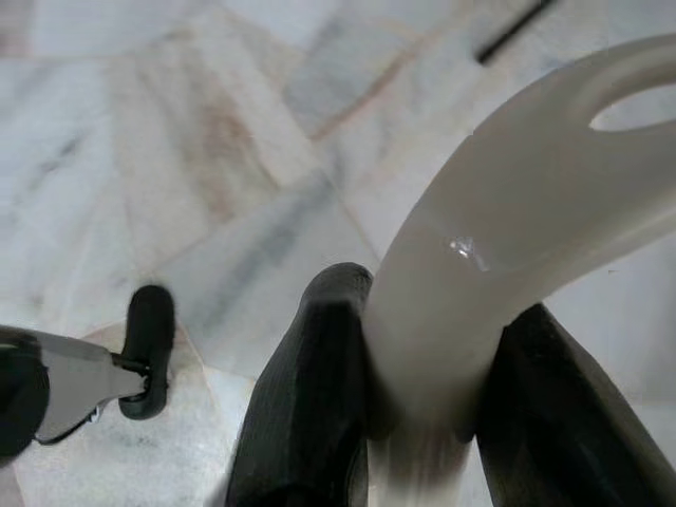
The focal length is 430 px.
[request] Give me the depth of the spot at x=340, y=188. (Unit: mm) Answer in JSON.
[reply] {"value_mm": 669}
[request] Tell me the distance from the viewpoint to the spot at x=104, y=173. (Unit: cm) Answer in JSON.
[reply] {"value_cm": 67.2}
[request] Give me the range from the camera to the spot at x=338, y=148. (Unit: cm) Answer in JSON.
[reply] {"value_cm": 67.4}
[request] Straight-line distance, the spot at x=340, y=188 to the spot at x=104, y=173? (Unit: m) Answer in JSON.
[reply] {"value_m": 0.373}
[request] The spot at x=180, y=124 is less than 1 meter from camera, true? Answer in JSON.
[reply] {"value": true}
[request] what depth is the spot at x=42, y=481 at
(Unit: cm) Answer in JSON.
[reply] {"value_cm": 63.5}
